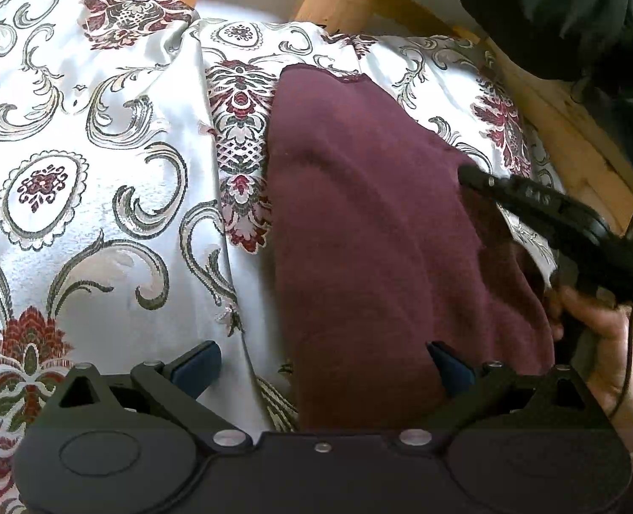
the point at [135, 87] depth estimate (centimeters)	19.6
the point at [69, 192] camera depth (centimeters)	14.3
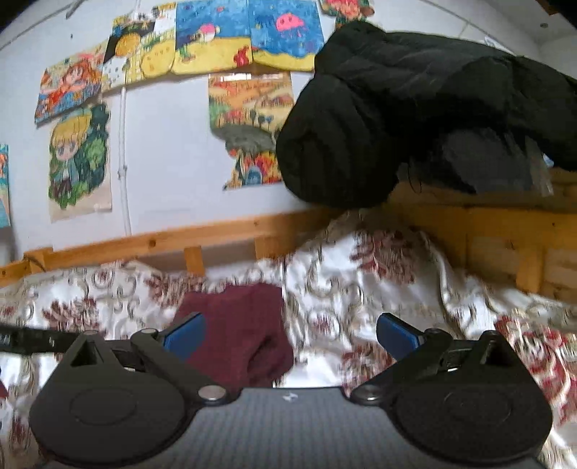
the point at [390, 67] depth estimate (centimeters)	38.9
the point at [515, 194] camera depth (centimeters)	30.0
